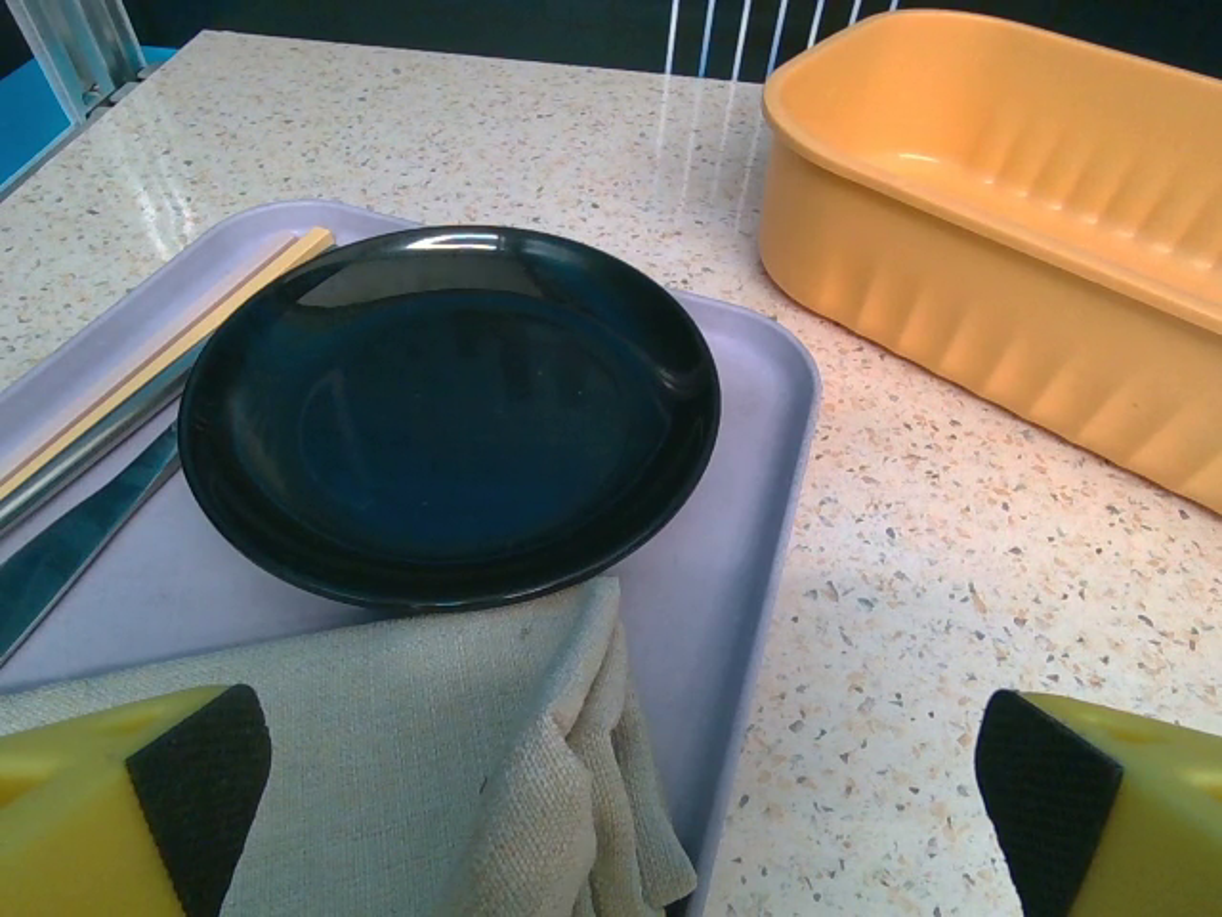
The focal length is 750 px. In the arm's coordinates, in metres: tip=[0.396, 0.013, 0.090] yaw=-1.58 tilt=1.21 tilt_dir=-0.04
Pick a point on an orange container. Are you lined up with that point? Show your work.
Orange container: at (995, 191)
Where the gripper would land if lowered straight down: (605, 809)
Gap right in the image ≈ 0.173 m
Gap up in the image ≈ 0.276 m
Image right, in the arm's axes = (cos(yaw), sin(yaw)) = (cos(-1.58), sin(-1.58)) = (-0.009, -1.000)
Image up, in the arm's axes = (-sin(yaw), cos(yaw)) = (1.000, -0.009)
Move = gap right × image right + gap up × image up = 0.173 × (-0.009, -1.000) + 0.276 × (1.000, -0.009) = (0.274, -0.175) m
New position = tip + move = (0.396, 0.013) + (0.274, -0.175) = (0.670, -0.162) m
Length of the move = √(0.274² + (-0.175)²) = 0.325 m
Lined up (within 0.02 m)? 0.325 ≥ 0.02, so no
